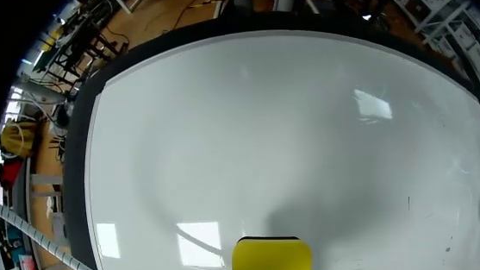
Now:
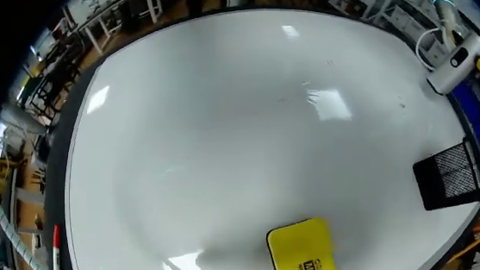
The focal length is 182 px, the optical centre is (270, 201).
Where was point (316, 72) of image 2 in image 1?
[388, 226]
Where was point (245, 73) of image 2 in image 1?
[305, 229]
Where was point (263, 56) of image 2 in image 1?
[336, 190]
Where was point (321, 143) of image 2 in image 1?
out of view
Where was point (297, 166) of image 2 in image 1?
out of view
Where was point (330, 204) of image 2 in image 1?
out of view
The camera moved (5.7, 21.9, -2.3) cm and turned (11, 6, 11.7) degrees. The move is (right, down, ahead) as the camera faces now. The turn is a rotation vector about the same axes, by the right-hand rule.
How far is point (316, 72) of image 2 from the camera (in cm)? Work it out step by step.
Match in image 1: (388, 226)
Lens distortion: too large to triangulate
Estimated depth ~ 20.4 cm
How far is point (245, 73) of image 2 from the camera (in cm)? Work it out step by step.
Match in image 1: (305, 229)
Lens distortion: too large to triangulate
Estimated depth ~ 19.1 cm
